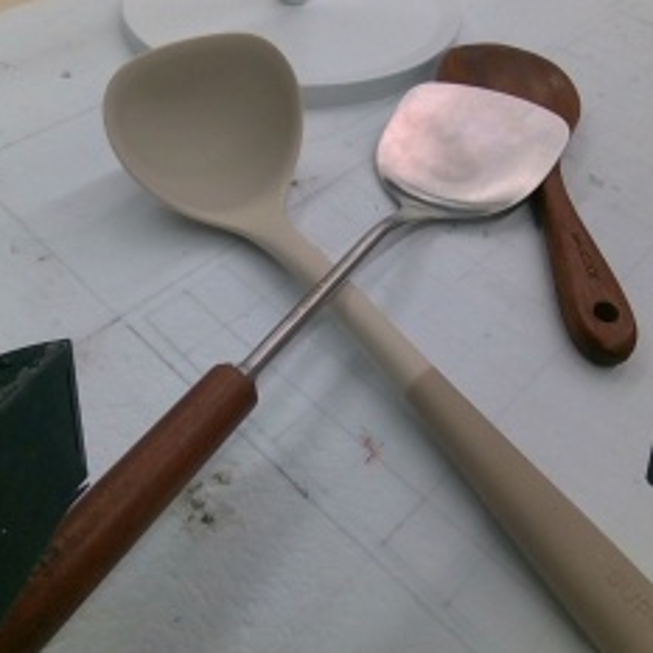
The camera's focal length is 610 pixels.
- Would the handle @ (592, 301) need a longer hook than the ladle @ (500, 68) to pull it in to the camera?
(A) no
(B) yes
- (A) no
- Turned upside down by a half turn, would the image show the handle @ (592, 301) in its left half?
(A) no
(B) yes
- (B) yes
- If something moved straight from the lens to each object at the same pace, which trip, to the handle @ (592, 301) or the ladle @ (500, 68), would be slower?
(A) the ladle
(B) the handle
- (A) the ladle
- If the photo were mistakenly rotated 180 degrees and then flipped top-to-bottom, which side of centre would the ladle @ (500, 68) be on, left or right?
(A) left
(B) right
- (A) left
